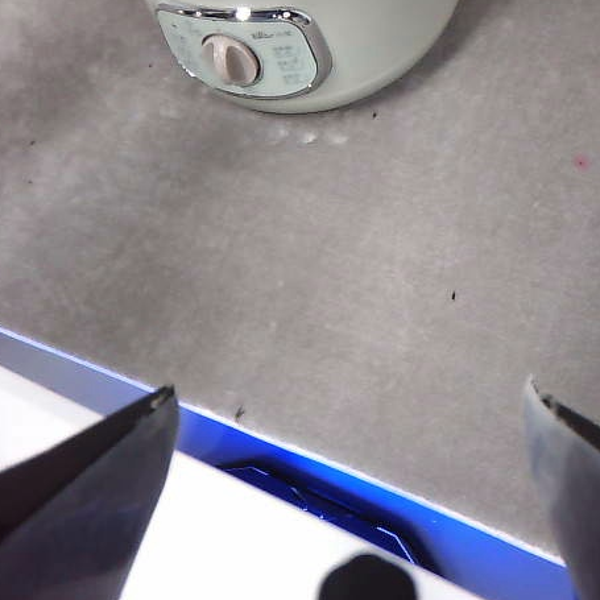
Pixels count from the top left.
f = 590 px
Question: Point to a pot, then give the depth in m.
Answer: (377, 52), 0.410 m

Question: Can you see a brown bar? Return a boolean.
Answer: false

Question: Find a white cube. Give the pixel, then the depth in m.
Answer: no white cube in this image

